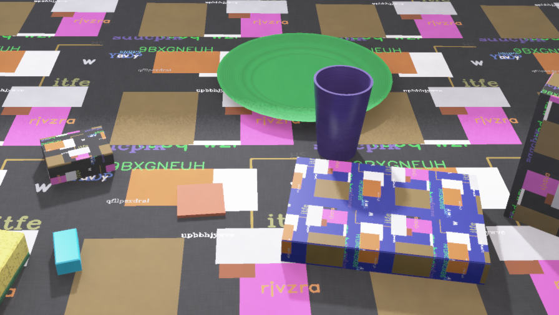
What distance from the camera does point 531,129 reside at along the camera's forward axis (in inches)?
29.16

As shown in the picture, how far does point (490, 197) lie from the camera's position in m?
0.845

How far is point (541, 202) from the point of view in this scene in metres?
0.780

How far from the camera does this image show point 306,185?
80.4cm

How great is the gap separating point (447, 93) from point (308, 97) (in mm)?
214

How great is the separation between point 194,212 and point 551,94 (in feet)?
1.359

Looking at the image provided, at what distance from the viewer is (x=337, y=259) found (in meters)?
0.735

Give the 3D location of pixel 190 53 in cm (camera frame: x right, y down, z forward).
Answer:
(-14.6, -17.0, 111.9)

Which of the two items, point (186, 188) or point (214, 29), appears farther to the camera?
point (214, 29)

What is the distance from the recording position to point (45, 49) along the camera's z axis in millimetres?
1116

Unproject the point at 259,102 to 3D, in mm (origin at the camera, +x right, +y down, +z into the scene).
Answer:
(-29, -80, 985)

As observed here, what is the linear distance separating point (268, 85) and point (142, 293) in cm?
43.3

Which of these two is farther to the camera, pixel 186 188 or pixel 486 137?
pixel 486 137

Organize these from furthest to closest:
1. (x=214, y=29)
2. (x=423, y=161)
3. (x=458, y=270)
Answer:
(x=214, y=29), (x=423, y=161), (x=458, y=270)

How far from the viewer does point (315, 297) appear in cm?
70.9

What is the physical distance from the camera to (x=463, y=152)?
0.919 metres

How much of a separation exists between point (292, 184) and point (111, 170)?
0.774 ft

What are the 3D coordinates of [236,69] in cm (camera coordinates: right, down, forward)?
(-6.6, -13.6, 105.8)

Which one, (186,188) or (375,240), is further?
(186,188)

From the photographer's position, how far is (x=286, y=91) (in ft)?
3.362

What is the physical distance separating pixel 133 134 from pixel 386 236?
387 millimetres

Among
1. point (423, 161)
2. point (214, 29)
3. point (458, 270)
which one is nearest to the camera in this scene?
point (458, 270)

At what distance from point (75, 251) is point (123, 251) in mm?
52
